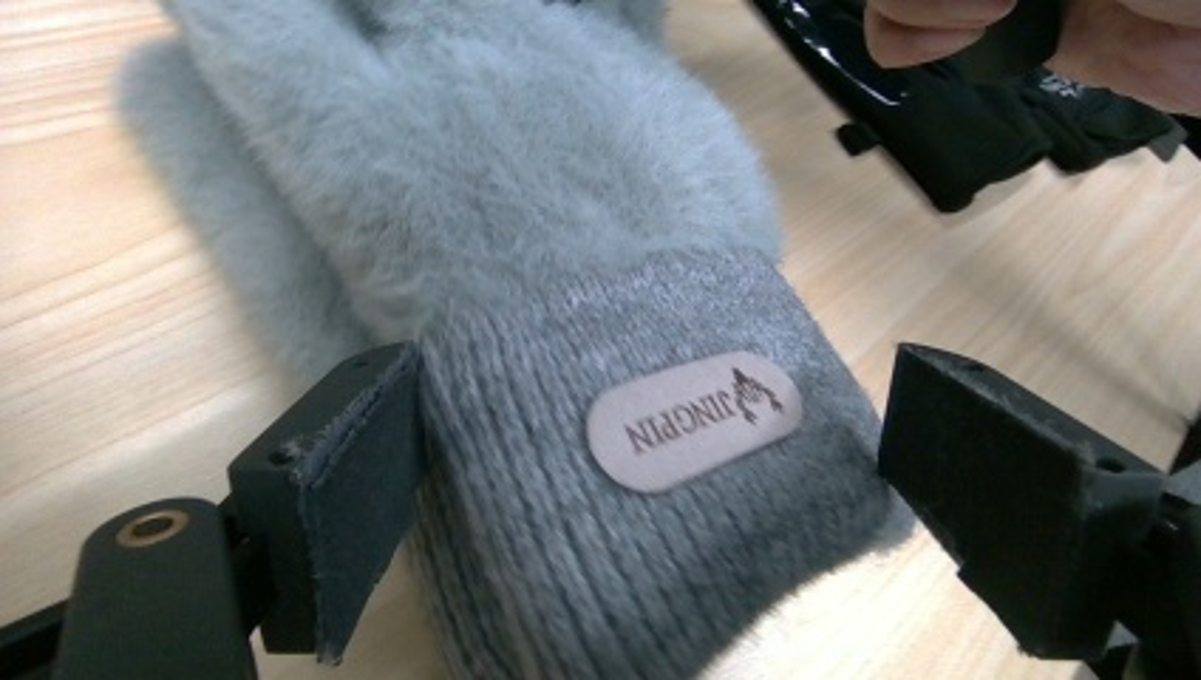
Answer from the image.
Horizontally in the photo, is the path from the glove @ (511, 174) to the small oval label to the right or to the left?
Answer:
Right
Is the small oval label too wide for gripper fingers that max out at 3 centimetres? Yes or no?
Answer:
No
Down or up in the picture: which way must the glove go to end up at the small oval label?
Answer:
Down
